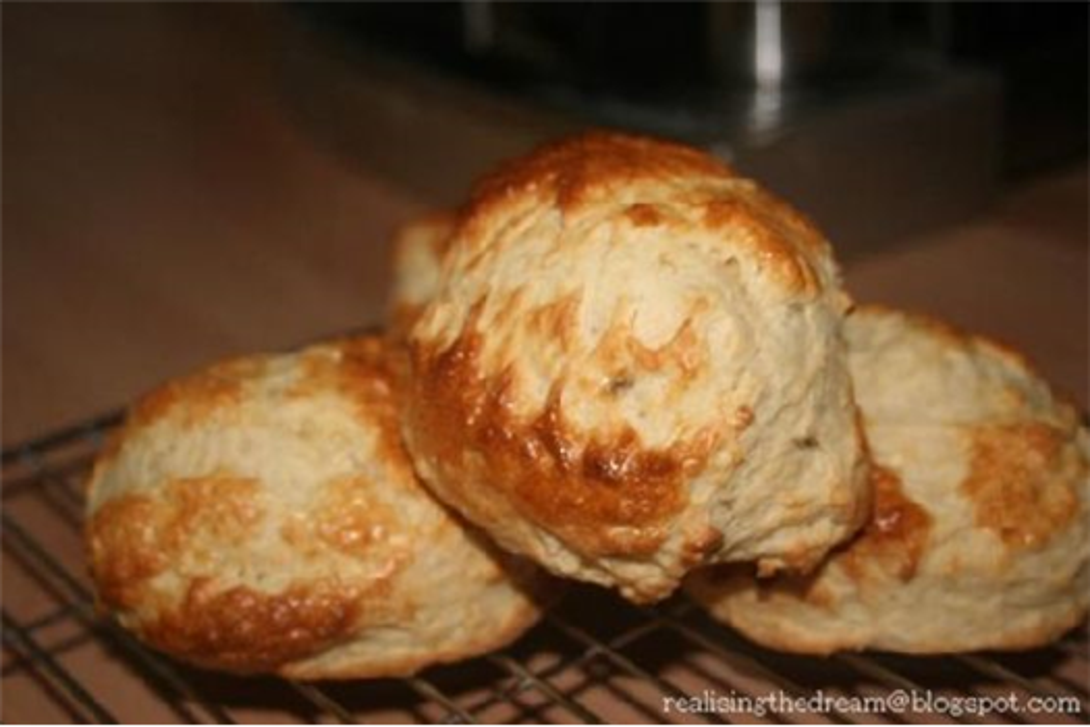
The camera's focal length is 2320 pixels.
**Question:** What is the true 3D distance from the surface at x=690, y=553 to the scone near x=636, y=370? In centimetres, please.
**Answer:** 2.7 centimeters.

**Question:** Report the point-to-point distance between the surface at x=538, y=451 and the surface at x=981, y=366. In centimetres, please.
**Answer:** 8.2 centimeters.

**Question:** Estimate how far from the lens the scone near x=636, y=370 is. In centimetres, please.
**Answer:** 32.9 centimeters.

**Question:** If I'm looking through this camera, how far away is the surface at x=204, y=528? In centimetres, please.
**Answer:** 35.9 centimeters.

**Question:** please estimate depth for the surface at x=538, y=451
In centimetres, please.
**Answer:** 32.9 centimeters.

